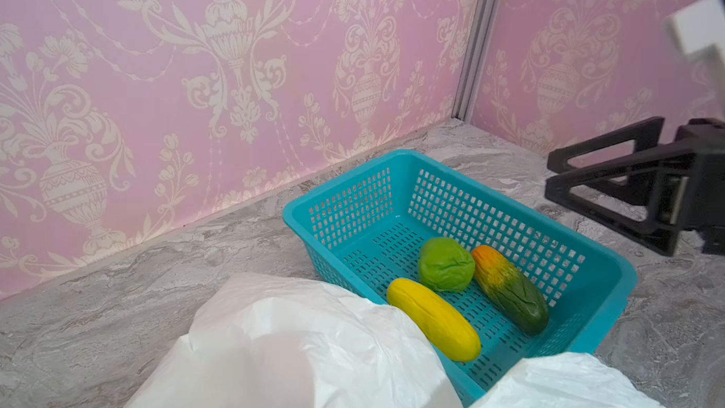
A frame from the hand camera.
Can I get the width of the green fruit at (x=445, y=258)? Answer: 7.4 centimetres
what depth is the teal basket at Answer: 58.1 centimetres
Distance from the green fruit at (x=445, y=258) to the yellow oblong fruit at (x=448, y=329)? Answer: 9.8 centimetres
